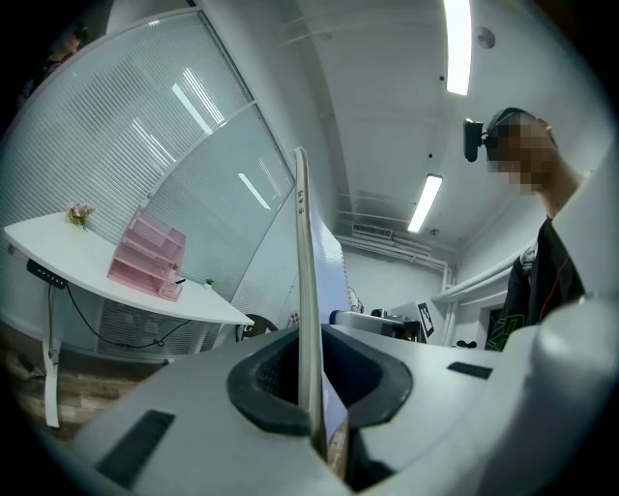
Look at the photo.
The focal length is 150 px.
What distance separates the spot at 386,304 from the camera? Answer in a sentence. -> In this image, the depth of the spot at 386,304 is roughly 296 centimeters.
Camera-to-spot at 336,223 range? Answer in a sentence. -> The spot at 336,223 sits 365 centimeters from the camera.
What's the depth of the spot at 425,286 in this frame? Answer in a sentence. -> Looking through the camera, the spot at 425,286 is about 287 centimeters away.
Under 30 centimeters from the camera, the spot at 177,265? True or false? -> False.
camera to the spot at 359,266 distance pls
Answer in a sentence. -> Seen from the camera, the spot at 359,266 lies at a depth of 354 centimeters.
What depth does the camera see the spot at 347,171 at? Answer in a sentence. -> The range from the camera to the spot at 347,171 is 254 centimeters.
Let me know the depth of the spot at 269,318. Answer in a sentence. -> The estimated depth of the spot at 269,318 from the camera is 204 centimeters.
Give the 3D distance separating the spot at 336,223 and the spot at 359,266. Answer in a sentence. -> A straight line from the spot at 336,223 to the spot at 359,266 would be 125 centimeters long.
